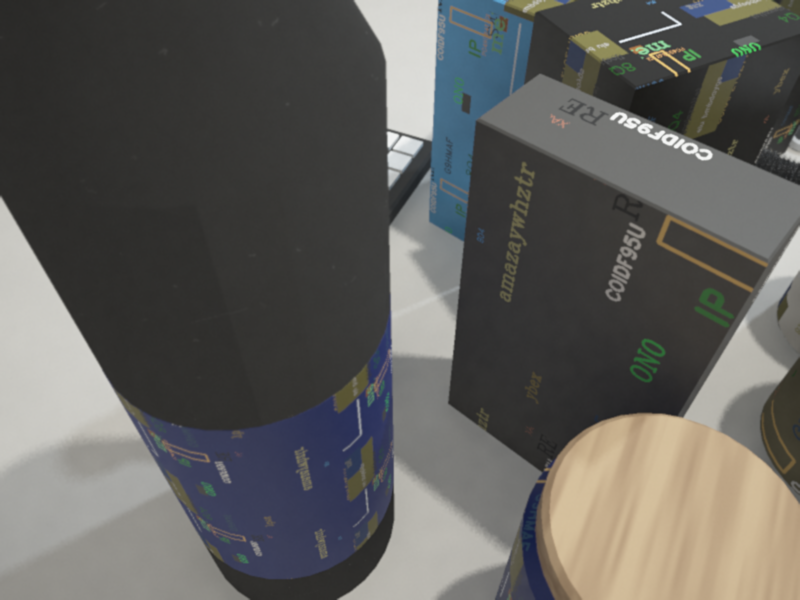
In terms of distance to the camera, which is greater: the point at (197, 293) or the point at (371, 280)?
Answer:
the point at (371, 280)
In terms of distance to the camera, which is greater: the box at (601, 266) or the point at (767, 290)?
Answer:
the point at (767, 290)
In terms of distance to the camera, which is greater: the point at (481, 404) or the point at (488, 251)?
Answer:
the point at (481, 404)
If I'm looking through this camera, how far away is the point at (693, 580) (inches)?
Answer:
around 7.1 inches
